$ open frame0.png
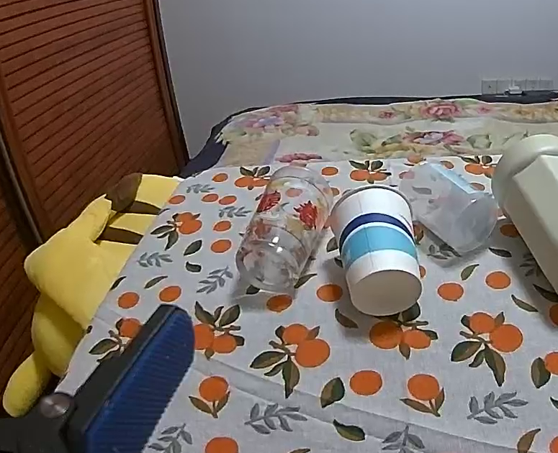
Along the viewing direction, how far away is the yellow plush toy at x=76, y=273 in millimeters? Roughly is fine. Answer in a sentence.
From the lens, the yellow plush toy at x=76, y=273 is about 557 millimeters away.
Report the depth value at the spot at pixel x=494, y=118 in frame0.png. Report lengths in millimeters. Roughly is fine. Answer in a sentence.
The spot at pixel x=494, y=118 in frame0.png is at a depth of 1268 millimeters.
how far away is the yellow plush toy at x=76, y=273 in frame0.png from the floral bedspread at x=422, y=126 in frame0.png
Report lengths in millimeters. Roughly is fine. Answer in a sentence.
Measured in 3D, the distance from the floral bedspread at x=422, y=126 in frame0.png to the yellow plush toy at x=76, y=273 in frame0.png is 1097 millimeters.
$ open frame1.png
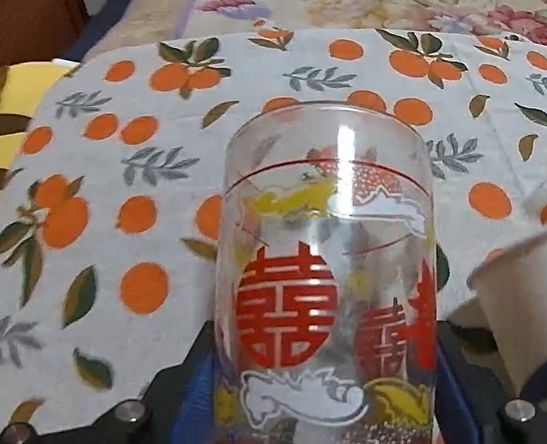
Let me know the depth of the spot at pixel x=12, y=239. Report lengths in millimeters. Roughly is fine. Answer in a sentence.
The z-distance from the camera to the spot at pixel x=12, y=239 is 168 millimeters.
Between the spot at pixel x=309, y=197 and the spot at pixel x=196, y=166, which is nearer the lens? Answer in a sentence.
Comparing the spot at pixel x=196, y=166 with the spot at pixel x=309, y=197, the nearer to the camera is the spot at pixel x=309, y=197.
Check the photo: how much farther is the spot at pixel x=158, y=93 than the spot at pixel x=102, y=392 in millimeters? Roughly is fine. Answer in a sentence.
Depth-wise, the spot at pixel x=158, y=93 exceeds the spot at pixel x=102, y=392 by 86 millimeters.
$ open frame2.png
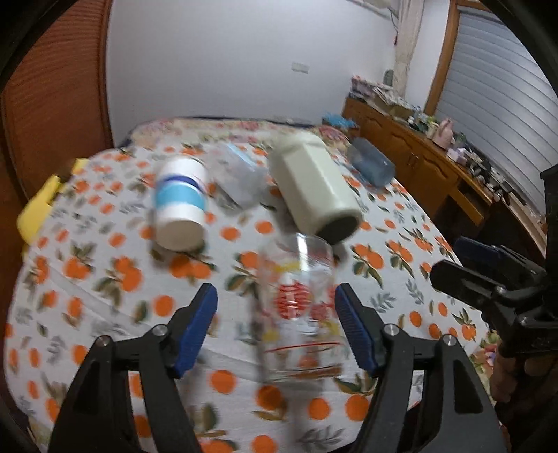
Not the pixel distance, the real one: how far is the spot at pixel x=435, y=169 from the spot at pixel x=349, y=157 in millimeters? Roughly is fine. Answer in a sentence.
distance from the spot at pixel x=435, y=169 to the spot at pixel x=349, y=157 is roughly 1186 millimeters
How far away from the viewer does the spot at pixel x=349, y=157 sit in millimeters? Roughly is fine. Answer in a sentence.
Judging by eye, the spot at pixel x=349, y=157 is 415 millimeters from the camera.
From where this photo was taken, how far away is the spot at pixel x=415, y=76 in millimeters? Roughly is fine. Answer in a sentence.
Relative to the camera, the spot at pixel x=415, y=76 sits at a depth of 1370 millimeters.
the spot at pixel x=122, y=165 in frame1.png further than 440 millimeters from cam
No
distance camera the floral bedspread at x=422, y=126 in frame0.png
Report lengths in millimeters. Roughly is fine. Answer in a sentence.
The distance from the camera to the floral bedspread at x=422, y=126 in frame0.png is 1294 millimeters.
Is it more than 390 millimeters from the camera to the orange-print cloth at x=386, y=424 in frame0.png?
No
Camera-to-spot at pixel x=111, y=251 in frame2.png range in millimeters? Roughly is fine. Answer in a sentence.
The range from the camera to the spot at pixel x=111, y=251 in frame2.png is 184 millimeters.
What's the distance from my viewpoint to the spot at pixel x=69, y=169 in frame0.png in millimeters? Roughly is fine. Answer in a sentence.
The distance from the camera to the spot at pixel x=69, y=169 in frame0.png comes out to 884 millimeters.
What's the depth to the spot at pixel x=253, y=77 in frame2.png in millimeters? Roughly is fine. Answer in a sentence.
Looking through the camera, the spot at pixel x=253, y=77 in frame2.png is about 1651 millimeters away.
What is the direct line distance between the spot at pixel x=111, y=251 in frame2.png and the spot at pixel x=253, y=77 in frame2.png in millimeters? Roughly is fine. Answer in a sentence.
The direct distance between the spot at pixel x=111, y=251 in frame2.png and the spot at pixel x=253, y=77 in frame2.png works out to 2092 millimeters.
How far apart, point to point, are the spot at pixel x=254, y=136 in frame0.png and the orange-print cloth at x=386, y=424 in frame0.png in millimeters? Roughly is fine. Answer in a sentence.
Between the spot at pixel x=254, y=136 in frame0.png and the orange-print cloth at x=386, y=424 in frame0.png, the distance is 1182 millimeters.
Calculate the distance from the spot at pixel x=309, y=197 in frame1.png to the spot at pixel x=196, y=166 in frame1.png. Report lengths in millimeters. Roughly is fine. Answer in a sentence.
The vector from the spot at pixel x=309, y=197 in frame1.png to the spot at pixel x=196, y=166 in frame1.png has a length of 105 millimeters.
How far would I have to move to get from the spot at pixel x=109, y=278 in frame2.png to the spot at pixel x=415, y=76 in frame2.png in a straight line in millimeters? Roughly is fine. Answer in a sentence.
The vector from the spot at pixel x=109, y=278 in frame2.png to the spot at pixel x=415, y=76 in frame2.png has a length of 2543 millimeters.
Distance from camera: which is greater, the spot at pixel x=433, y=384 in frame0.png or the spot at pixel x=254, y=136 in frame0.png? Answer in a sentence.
Between the spot at pixel x=433, y=384 in frame0.png and the spot at pixel x=254, y=136 in frame0.png, the greater distance from the camera belongs to the spot at pixel x=254, y=136 in frame0.png.
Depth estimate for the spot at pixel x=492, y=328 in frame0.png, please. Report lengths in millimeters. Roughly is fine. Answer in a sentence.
The distance from the camera to the spot at pixel x=492, y=328 in frame0.png is 288 millimeters.
